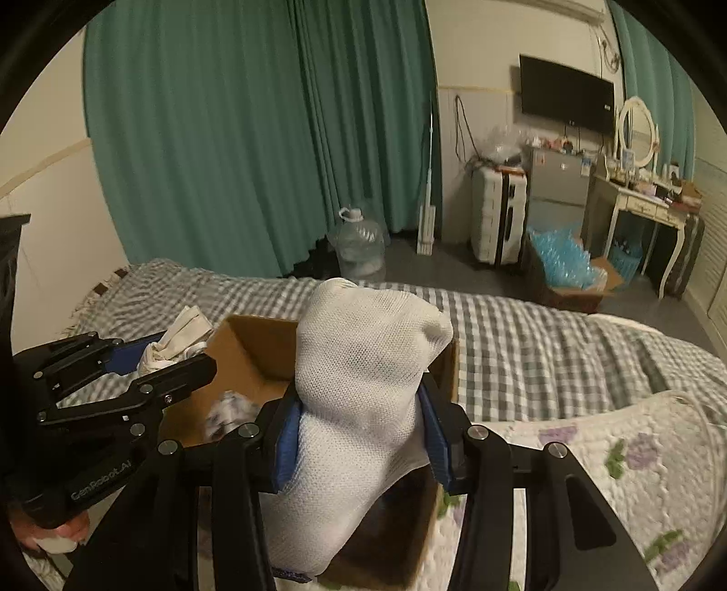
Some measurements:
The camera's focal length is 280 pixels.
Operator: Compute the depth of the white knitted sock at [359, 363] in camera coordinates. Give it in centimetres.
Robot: 10.1
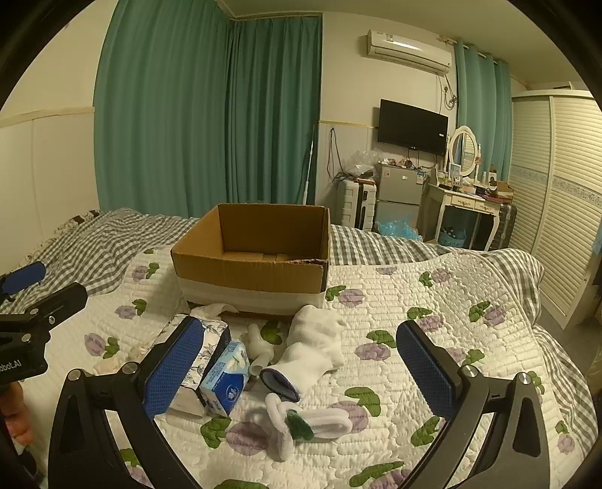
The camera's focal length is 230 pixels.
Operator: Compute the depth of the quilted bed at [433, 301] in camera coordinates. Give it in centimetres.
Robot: 34.5
